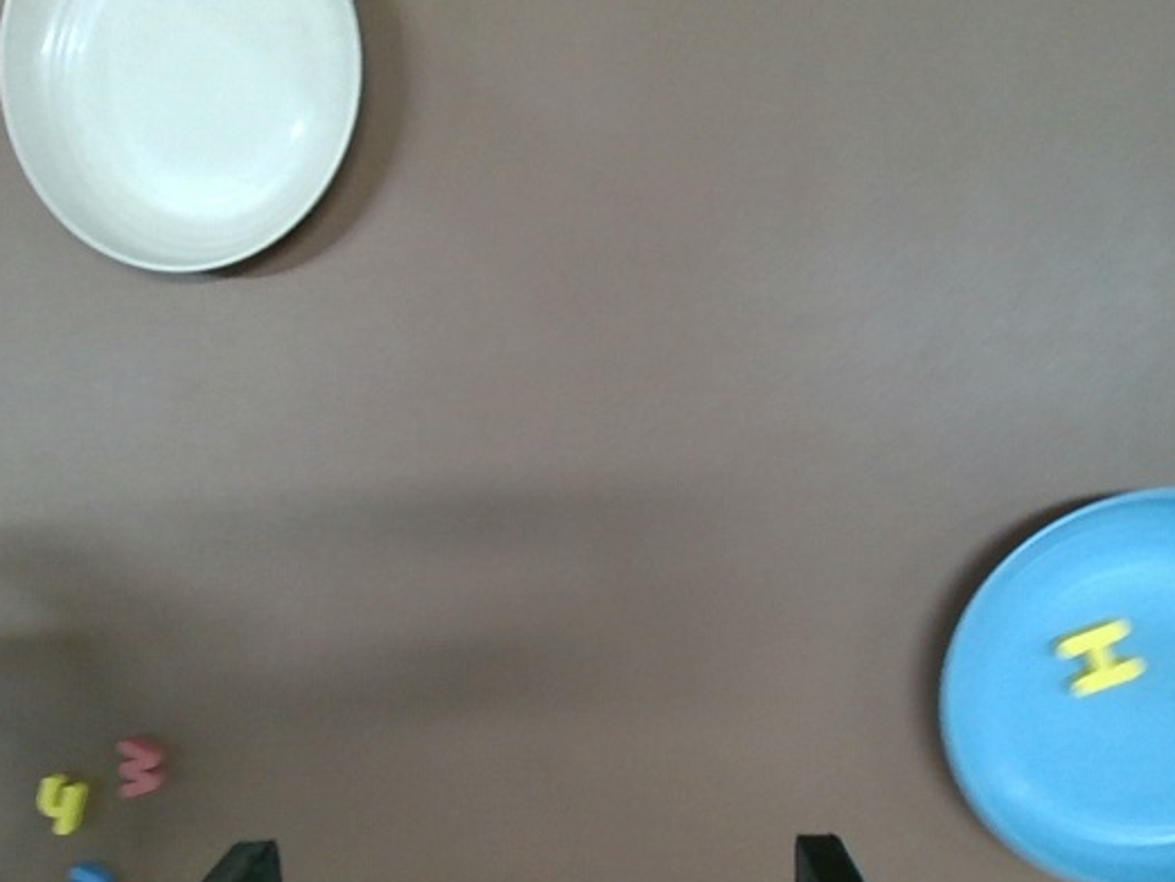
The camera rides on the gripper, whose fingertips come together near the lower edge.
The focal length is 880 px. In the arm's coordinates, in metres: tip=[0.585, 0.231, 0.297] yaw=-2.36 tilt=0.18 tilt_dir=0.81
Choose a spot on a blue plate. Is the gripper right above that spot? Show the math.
Blue plate: at (1167, 781)
Spot straight below the gripper: (674, 575)
Error right in the picture ≈ 0.244 m
Error up in the picture ≈ -0.097 m
Picture right, in the arm's axes = (cos(yaw), sin(yaw)) = (cos(-2.36), sin(-2.36)) = (-0.710, -0.704)
Picture up, in the arm's axes = (-sin(yaw), cos(yaw)) = (0.704, -0.710)
Move = error right × picture right + error up × picture up = 0.244 × (-0.710, -0.704) + (-0.097) × (0.704, -0.710) = (-0.242, -0.103) m
New position = tip + move = (0.585, 0.231) + (-0.242, -0.103) = (0.343, 0.128) m
Length of the move = √((-0.242)² + (-0.103)²) = 0.263 m
Lined up (within 0.02 m)? 0.263 ≥ 0.02, so no
